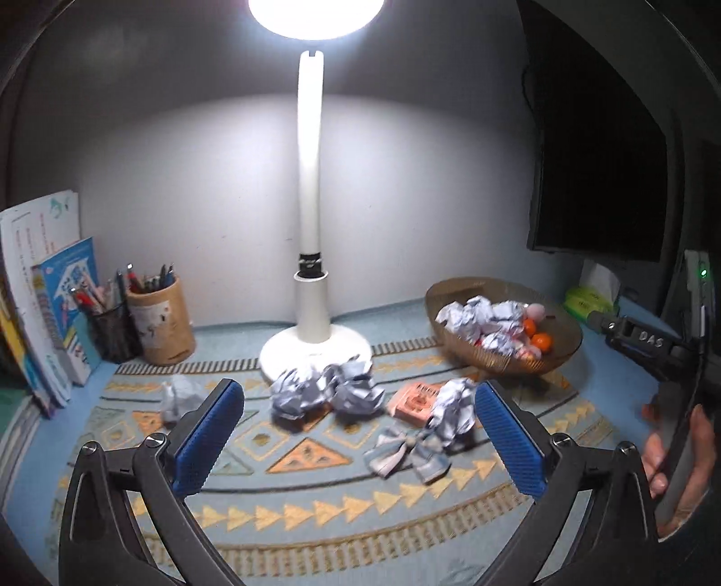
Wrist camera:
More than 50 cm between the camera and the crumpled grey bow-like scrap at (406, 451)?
No.

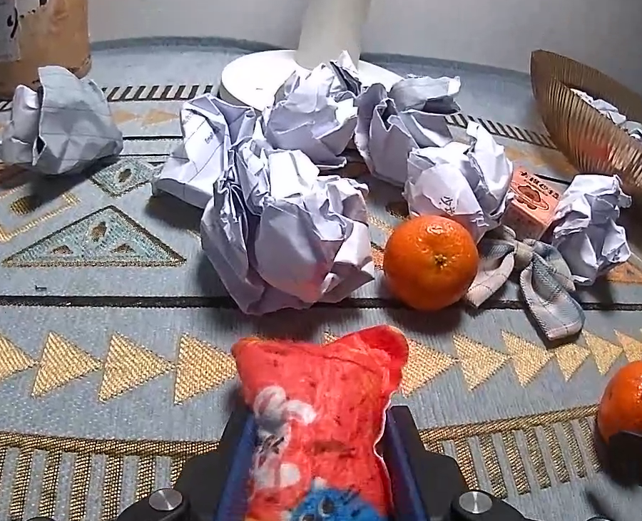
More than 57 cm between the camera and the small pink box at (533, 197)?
No.

